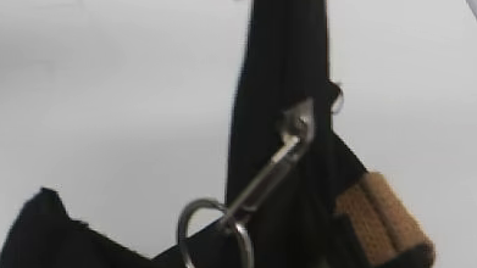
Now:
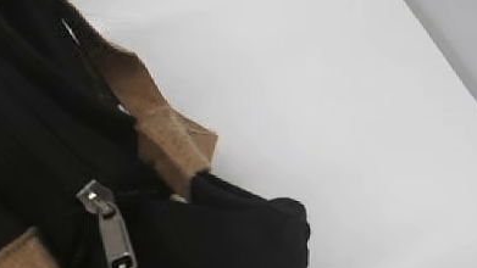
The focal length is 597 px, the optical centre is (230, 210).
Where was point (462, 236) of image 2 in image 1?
out of view
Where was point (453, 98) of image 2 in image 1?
out of view
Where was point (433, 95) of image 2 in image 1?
out of view
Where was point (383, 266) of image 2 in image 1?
out of view
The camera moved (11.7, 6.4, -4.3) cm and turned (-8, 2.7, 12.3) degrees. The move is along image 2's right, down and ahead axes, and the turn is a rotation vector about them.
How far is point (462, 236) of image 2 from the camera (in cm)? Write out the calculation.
Same point in image 1: out of view, so can't triangulate
Estimated depth: about 38.5 cm
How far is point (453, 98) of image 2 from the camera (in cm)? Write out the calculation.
Same point in image 1: out of view, so can't triangulate
Estimated depth: about 42.6 cm
